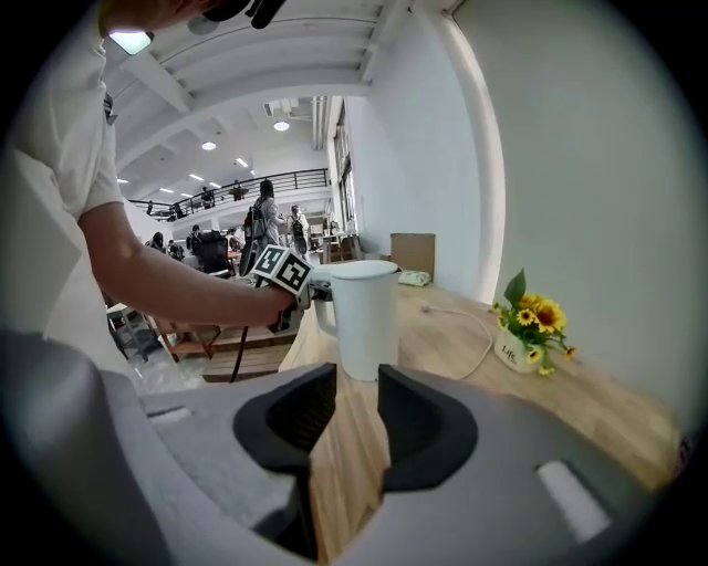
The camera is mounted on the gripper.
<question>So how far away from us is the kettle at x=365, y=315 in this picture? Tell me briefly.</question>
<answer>Roughly 11.8 in.</answer>
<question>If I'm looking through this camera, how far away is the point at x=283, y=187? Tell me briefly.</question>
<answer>I'd say 248.2 in.</answer>
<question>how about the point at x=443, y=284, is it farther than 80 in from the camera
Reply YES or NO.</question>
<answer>NO</answer>
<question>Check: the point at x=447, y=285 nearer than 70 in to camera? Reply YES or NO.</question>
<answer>YES</answer>
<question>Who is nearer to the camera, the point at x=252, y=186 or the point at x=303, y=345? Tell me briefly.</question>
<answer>That's the point at x=303, y=345.</answer>
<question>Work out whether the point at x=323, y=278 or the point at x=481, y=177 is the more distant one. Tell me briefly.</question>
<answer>It's the point at x=481, y=177.</answer>
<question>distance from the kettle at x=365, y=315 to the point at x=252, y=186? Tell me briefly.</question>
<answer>approx 329.7 in</answer>
